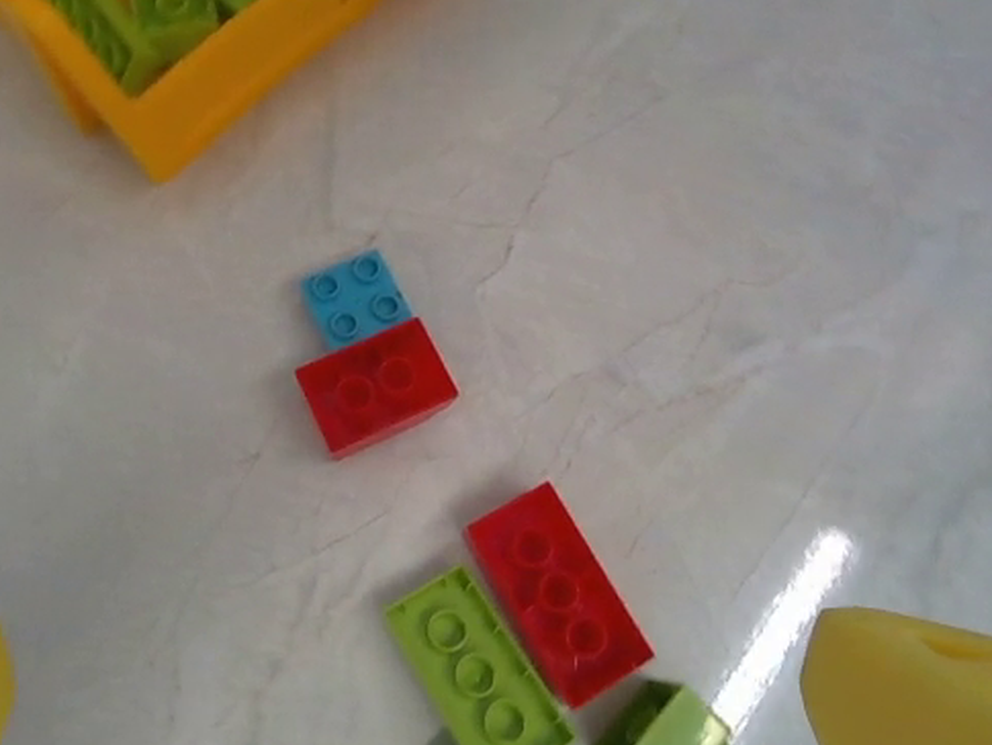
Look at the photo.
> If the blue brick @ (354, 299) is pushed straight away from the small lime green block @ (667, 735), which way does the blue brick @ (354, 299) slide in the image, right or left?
Left.
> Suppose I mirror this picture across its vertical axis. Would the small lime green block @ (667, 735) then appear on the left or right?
Left.
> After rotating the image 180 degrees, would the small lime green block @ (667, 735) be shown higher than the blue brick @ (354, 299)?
Yes.
